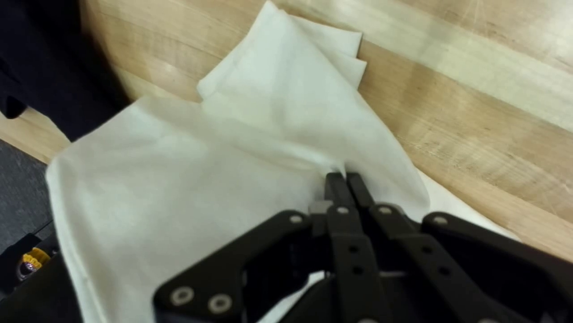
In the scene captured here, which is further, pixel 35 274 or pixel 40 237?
pixel 40 237

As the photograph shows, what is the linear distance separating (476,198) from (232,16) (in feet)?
0.687

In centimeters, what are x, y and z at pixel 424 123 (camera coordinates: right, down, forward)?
(8.9, -2.5, 21.4)

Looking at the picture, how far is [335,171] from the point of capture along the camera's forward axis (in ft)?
0.571

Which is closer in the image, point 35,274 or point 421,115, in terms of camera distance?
point 421,115

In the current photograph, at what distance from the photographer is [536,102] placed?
0.184 metres

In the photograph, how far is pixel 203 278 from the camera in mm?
89

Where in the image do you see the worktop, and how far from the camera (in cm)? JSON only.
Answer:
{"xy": [492, 102], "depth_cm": 19.2}

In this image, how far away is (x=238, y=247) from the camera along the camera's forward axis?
10.2 centimetres

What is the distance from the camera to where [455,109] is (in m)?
0.202

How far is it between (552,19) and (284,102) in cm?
14.2

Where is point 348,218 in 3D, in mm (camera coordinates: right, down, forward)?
(23, 21, 121)

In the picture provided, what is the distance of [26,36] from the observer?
239 millimetres

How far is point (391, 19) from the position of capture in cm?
18.6

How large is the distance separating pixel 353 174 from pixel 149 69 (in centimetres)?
19.9

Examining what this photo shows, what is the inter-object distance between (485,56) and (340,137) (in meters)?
0.090

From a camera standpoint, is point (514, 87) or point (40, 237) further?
point (40, 237)

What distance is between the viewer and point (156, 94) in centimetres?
28.6
